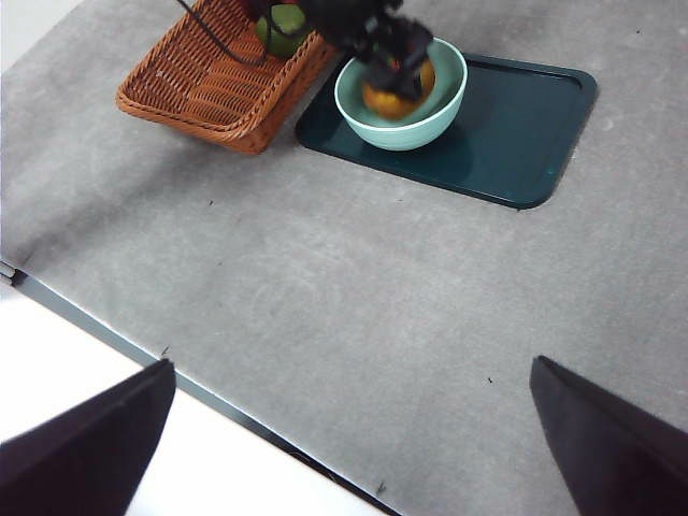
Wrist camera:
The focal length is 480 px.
Tell me how far into the scene the plate @ (x=505, y=133) sits, measured from the camera. A rough figure will do. Approx. 18 inches.
What distance separates the fruit @ (x=392, y=103) from the camera? A rough figure will do. Approx. 17 inches.
depth from camera for the bowl @ (x=414, y=131)
A rough figure will do. Approx. 16 inches.
depth of the spot at pixel (x=71, y=263)
A rough figure will do. Approx. 20 inches.
For this image, determine the depth of the spot at pixel (x=366, y=248). A rough figure will do. Approx. 17 inches.
quick check: the spot at pixel (x=58, y=94) or the spot at pixel (x=432, y=146) closer to cam? The spot at pixel (x=432, y=146).
I need the actual distance from the spot at pixel (x=137, y=72) to the bowl @ (x=414, y=131), not the on-screen one. A rough figure will do. Approx. 13 inches.
